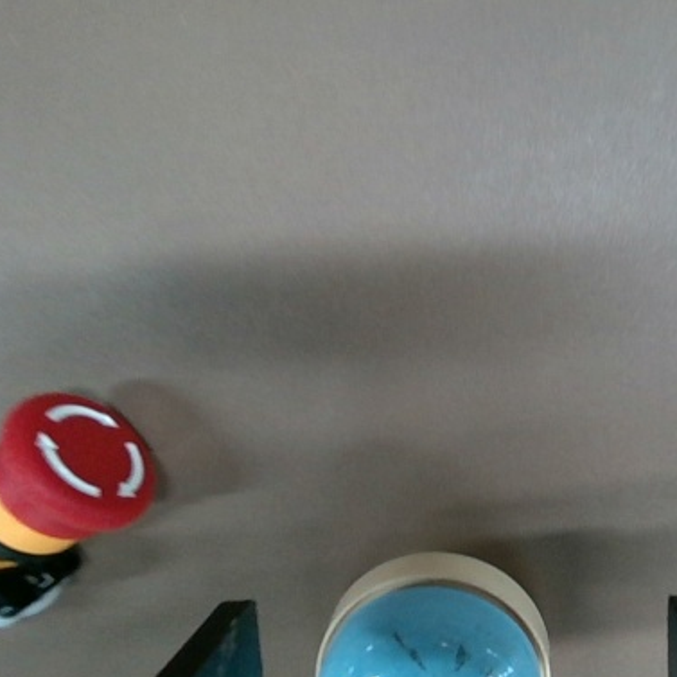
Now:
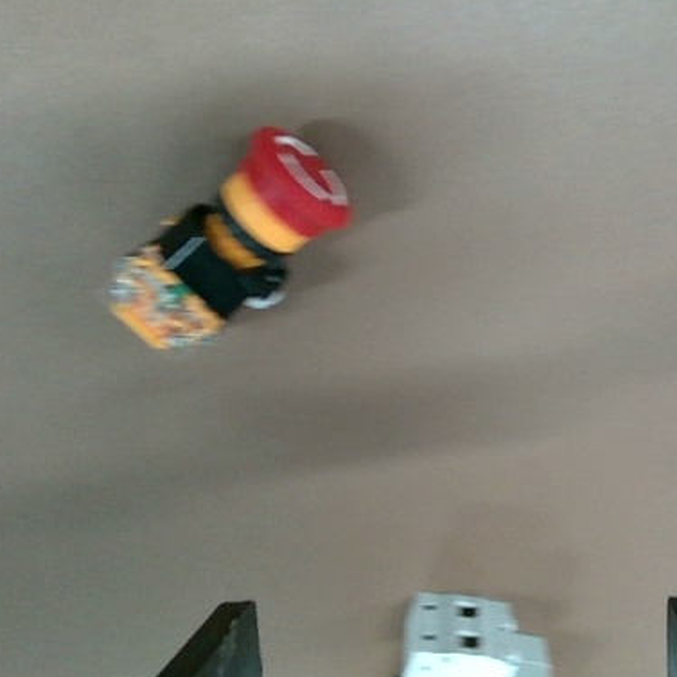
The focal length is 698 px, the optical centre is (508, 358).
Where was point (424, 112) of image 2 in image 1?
[261, 378]
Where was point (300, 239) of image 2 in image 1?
[55, 542]
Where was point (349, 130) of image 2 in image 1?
[168, 395]
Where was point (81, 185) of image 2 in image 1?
out of view
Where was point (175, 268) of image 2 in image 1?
out of view
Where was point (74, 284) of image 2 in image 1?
out of view
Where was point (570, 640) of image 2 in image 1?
out of view
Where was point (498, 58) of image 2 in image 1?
[353, 319]
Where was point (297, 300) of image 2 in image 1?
[94, 596]
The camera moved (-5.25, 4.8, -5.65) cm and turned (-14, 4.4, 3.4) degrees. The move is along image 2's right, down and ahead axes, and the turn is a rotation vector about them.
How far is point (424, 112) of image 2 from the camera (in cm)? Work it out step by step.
In image 1: (261, 378)
Lens distortion: small
Corrected for the turn = (261, 378) rotated by (14, -4.4, -3.4) degrees = (189, 220)
Disparity in x = 189 - 424 = -235 px
Pixels from centre = 189 - 508 = -319 px
Depth = (focal length · move right - pixels from centre · move ahead) / disparity = (698 · (-5.25) - (-319) · (-5.65)) / (-235) = (-3664.5 - 1802.35) / (-235) = -5466.85 / (-235) = 23.3 cm
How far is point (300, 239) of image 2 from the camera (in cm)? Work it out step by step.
In image 1: (55, 542)
Lens distortion: small
Corrected for the turn = (55, 542) rotated by (14, -4.4, -3.4) degrees = (2, 401)
Disparity in x = 2 - 300 = -298 px
Pixels from centre = 2 - 508 = -506 px
Depth = (focal length · move right - pixels from centre · move ahead) / disparity = (698 · (-5.25) - (-506) · (-5.65)) / (-298) = (-3664.5 - 2858.9) / (-298) = -6523.4 / (-298) = 21.9 cm
